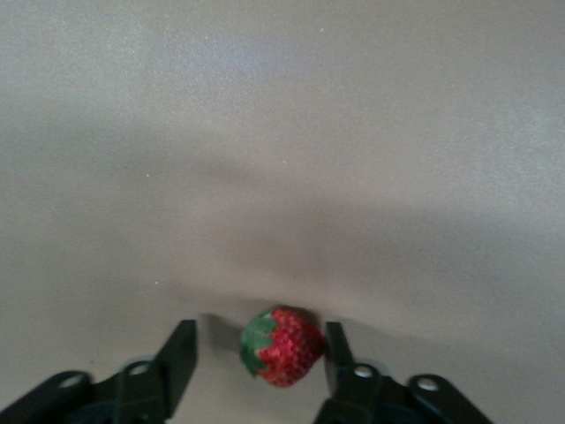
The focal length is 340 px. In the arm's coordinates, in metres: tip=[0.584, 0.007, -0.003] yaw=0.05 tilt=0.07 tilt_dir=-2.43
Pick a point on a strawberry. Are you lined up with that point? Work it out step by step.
Strawberry: pixel (283, 344)
Spot straight below the gripper: (262, 337)
Error right in the picture: about 0.012 m
Error up in the picture: about 0.010 m, ignoring height (the point only appears below the landing spot because of the viewpoint)
Picture right, in the arm's axes = (cos(yaw), sin(yaw)) = (cos(0.05), sin(0.05)) = (0.999, 0.050)
Picture up, in the arm's axes = (-sin(yaw), cos(yaw)) = (-0.050, 0.999)
Move = error right * picture right + error up * picture up = 0.012 * (0.999, 0.050) + 0.010 * (-0.050, 0.999) = (0.011, 0.011) m
Goal = tip + move = (0.584, 0.007) + (0.011, 0.011) = (0.595, 0.018) m
Length of the move = sqrt(0.011^2 + 0.011^2) = 0.016 m
Lined up (within 0.02 m)? 0.016 < 0.02, so yes
